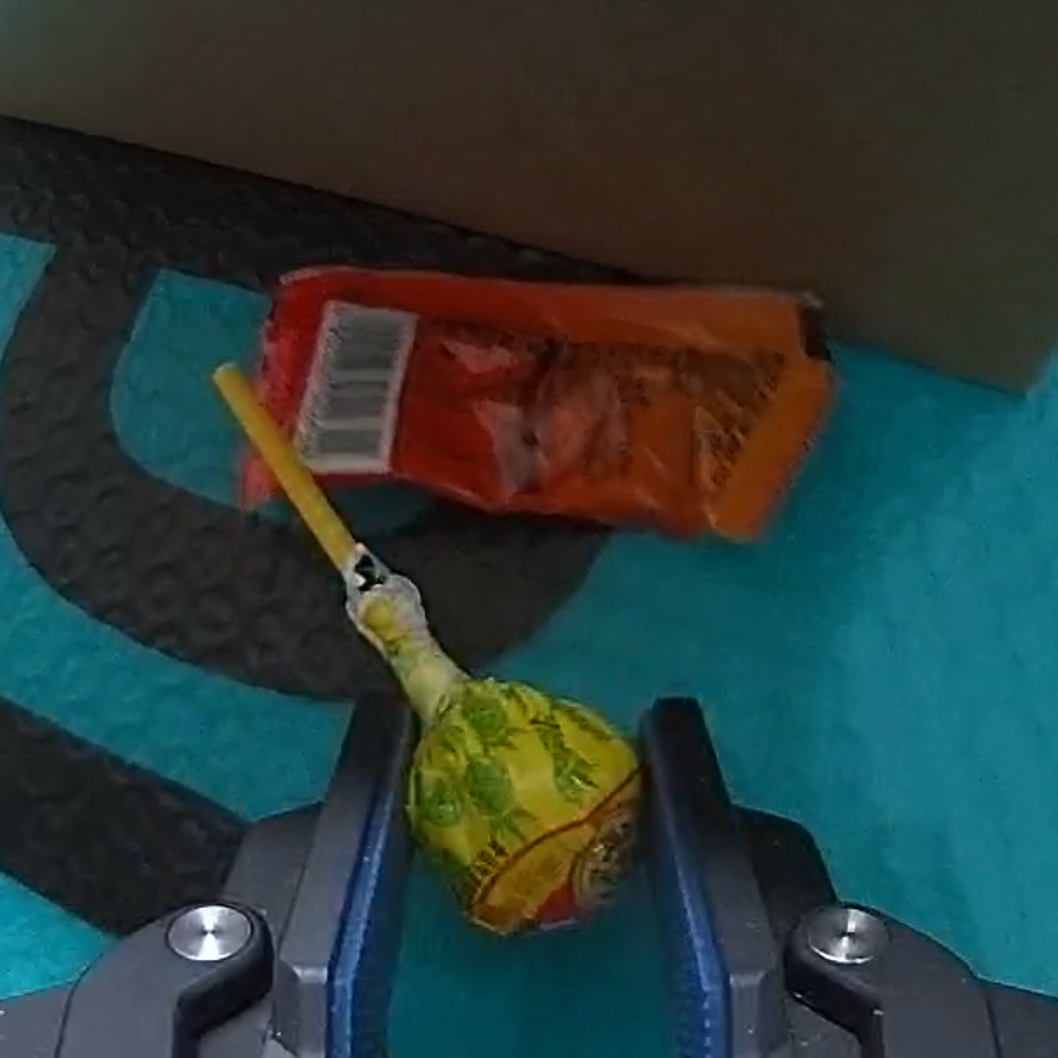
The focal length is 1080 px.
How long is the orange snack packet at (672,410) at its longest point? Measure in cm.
7.6 centimetres
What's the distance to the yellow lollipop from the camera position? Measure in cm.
10.2 centimetres
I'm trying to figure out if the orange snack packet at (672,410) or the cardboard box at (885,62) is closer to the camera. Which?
the cardboard box
